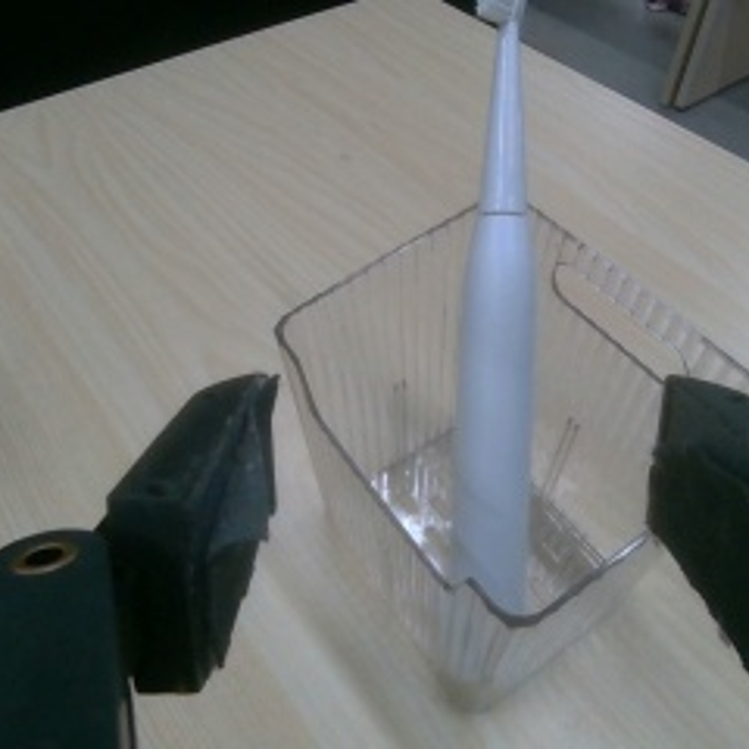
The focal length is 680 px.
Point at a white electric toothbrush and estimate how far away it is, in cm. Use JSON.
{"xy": [494, 407], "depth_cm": 20.3}
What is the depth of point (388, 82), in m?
0.486
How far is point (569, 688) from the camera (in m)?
0.234
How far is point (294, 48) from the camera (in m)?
0.517
